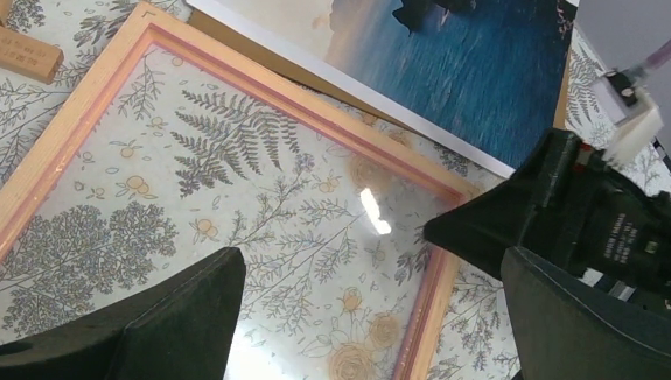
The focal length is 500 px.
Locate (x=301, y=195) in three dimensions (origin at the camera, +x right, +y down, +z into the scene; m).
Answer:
(-0.027, 0.004, 0.432)

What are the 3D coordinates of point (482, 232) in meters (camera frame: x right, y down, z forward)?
(0.099, 0.029, 0.330)

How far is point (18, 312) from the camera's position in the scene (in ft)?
1.134

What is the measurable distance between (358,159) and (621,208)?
0.228 metres

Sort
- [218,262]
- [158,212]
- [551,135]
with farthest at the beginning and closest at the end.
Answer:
[158,212] > [551,135] > [218,262]

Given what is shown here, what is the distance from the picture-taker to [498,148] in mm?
512

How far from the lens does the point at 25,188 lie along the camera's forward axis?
0.350 metres

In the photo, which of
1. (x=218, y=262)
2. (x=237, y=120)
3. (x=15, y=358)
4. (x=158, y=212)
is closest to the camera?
(x=15, y=358)

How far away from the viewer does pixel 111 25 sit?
1.364ft

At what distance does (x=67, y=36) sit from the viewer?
40.2cm

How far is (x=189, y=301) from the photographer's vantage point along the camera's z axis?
4.23 inches

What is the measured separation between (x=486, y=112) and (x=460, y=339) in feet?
0.771

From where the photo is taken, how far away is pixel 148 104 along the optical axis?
0.409 meters

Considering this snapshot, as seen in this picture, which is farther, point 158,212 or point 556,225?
point 158,212

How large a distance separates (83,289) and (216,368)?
0.277 meters

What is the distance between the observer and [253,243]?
408 mm

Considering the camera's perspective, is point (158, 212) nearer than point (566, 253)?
No

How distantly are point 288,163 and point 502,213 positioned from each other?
19.1 centimetres

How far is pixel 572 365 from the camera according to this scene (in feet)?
0.302

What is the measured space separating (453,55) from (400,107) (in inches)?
3.83

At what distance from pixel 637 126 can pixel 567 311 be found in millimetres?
268

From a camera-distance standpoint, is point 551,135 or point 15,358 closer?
point 15,358

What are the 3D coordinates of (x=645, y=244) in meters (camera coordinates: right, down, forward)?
(0.189, 0.033, 0.288)
